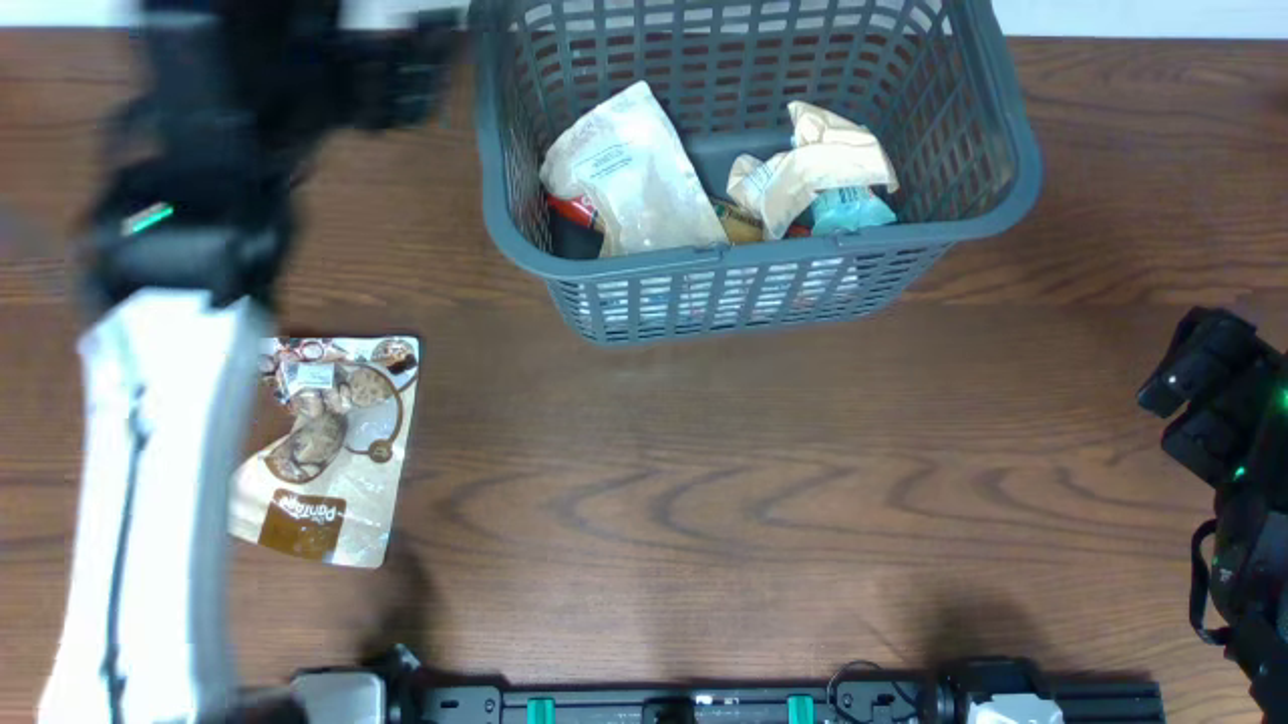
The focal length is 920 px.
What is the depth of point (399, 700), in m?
0.69
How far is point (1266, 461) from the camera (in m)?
0.36
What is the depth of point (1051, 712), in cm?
65.9
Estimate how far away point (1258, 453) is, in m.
0.36
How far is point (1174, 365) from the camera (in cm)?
47.9
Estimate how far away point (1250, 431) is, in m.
0.37
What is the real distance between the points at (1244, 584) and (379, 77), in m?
0.51
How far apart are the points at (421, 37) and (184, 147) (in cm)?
16.6
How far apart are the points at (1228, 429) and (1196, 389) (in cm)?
2.8
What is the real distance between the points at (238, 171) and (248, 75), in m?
0.05
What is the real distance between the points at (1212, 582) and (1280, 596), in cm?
4.6
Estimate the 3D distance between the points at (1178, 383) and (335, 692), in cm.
53.6
